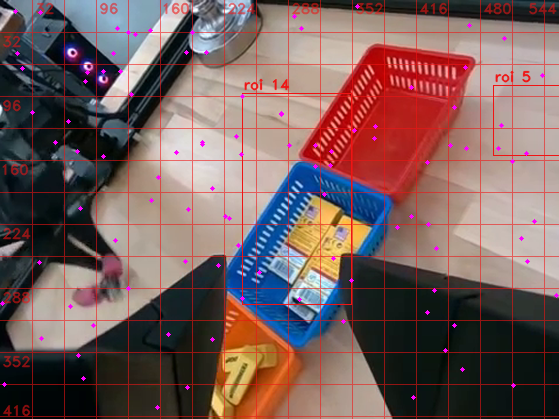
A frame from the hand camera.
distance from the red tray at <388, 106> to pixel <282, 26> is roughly 261 millimetres
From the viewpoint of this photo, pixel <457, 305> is 62 millimetres away.
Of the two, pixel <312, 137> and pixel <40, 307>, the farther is pixel <40, 307>.
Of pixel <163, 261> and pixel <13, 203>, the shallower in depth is pixel <13, 203>.
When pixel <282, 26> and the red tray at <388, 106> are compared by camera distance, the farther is pixel <282, 26>.
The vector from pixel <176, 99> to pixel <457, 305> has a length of 661 millimetres.
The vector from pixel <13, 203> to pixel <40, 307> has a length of 319 millimetres.
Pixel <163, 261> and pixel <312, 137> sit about 266 millimetres from each other.
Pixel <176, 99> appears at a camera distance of 653 millimetres.
